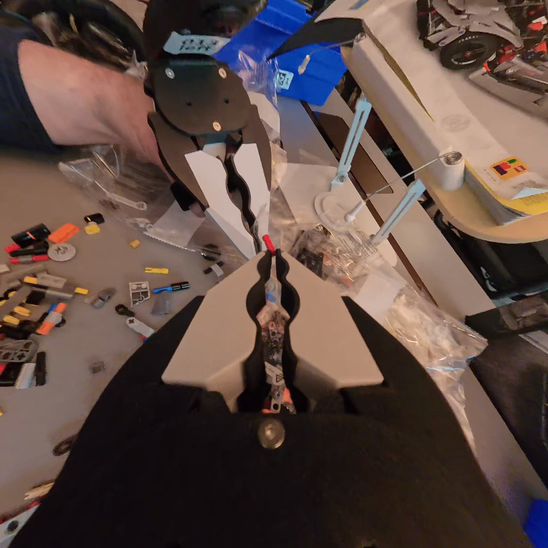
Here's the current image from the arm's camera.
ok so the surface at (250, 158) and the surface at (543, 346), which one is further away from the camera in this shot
The surface at (543, 346).

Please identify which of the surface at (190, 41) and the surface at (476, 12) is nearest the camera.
The surface at (190, 41).

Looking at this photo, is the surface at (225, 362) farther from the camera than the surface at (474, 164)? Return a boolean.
False

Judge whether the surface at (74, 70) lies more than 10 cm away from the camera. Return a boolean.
True

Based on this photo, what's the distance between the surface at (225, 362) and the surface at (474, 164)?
23.2 cm.

